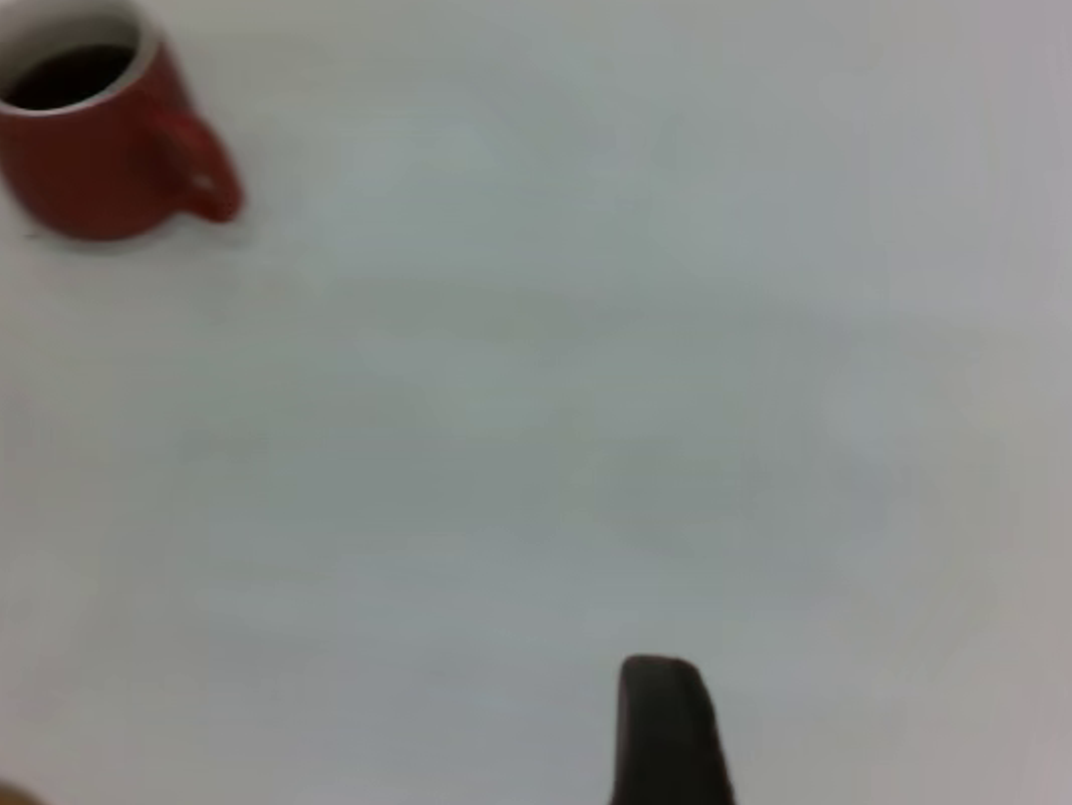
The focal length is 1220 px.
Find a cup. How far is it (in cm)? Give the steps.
Position in the image: (87, 165)
Endpoints: (0, 178), (180, 77)
Apparent size = sqrt((180 - 0)^2 + (178 - 77)^2) = 206 px
Real size: about 9.5 cm
Depth = focal length * real size / apparent size = 1220 * 9.5 / 206 = 56.3 cm
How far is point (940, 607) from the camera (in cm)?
49.9
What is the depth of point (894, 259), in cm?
58.0
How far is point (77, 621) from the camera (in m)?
0.499
